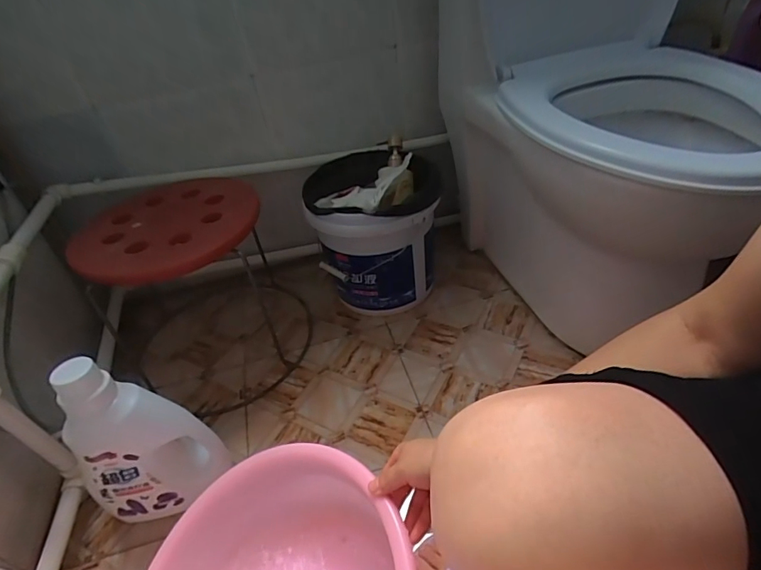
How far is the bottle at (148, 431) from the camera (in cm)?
59.8
